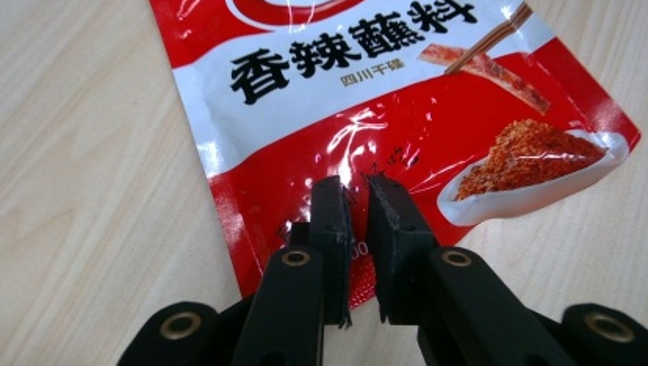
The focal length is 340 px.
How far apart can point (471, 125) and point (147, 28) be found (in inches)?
6.13

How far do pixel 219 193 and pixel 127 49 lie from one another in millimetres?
92

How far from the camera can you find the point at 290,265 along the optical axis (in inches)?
2.68

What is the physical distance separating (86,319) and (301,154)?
10.2 centimetres

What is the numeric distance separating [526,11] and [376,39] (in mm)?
65

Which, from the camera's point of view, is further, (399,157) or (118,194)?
(118,194)

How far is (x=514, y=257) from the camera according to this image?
0.417 feet

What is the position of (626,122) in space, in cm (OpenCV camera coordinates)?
(10.9, -2.2, 12.1)

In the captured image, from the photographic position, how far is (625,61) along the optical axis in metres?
0.149

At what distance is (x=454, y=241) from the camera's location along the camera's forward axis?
0.121 meters

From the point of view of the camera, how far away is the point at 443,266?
0.068 meters

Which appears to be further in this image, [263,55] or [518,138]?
[263,55]

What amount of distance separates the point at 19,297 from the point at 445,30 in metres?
0.199

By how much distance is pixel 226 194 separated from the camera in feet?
0.432

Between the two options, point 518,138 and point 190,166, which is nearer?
point 518,138

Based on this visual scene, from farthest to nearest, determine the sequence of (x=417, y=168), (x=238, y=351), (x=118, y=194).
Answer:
(x=118, y=194), (x=417, y=168), (x=238, y=351)

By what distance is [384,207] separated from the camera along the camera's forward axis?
8.2 cm

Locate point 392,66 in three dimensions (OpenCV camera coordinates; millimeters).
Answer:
(27, -46, 132)

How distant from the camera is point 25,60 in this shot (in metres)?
0.162

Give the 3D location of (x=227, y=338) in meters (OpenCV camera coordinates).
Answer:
(-0.018, 0.029, 0.062)

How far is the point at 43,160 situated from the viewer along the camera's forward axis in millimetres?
146

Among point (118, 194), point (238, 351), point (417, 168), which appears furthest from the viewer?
point (118, 194)

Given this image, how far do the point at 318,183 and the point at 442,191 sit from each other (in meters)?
0.047
